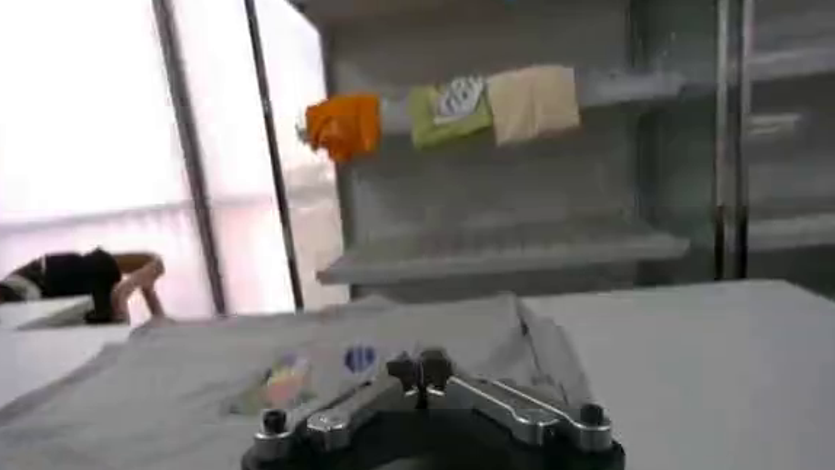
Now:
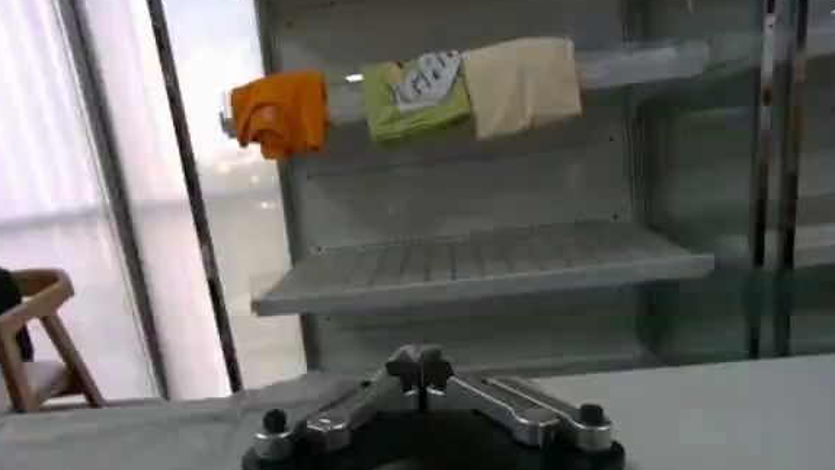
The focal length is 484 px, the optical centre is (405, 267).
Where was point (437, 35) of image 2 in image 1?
[470, 61]
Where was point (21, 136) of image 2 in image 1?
[123, 142]
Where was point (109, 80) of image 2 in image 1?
[197, 96]
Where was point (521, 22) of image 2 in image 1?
[541, 47]
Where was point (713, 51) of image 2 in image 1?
[686, 75]
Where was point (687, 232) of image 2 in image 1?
[674, 222]
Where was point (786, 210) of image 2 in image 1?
[739, 204]
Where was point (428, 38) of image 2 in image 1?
[463, 63]
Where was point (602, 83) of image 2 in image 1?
[599, 100]
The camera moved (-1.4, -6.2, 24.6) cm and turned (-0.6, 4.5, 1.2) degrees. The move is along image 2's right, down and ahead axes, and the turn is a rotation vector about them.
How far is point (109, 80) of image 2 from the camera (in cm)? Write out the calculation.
Same point in image 1: (197, 96)
Lens distortion: small
Corrected for the turn = (197, 96) rotated by (0.6, -4.5, -1.2) degrees = (146, 89)
Parallax in x = 146 − 109 = 37 px
Pixels from centre = 146 − 405 = -259 px
Depth = (focal length × move right − pixels from centre × move ahead) ÷ parallax = (484 × (-1.4) − (-259) × 24.6) ÷ 37 = (-677.6 − (-6371.4)) ÷ 37 = 5693.8 ÷ 37 = 153.9 cm
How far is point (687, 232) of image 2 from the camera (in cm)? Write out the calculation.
Same point in image 1: (674, 222)
Lens distortion: small
Corrected for the turn = (674, 222) rotated by (0.6, -4.5, -1.2) degrees = (625, 214)
Parallax in x = 625 − 687 = -62 px
Pixels from centre = 625 − 405 = 220 px
Depth = (focal length × move right − pixels from centre × move ahead) ÷ parallax = (484 × (-1.4) − 220 × 24.6) ÷ (-62) = (-677.6 − 5412) ÷ (-62) = -6089.6 ÷ (-62) = 98.2 cm
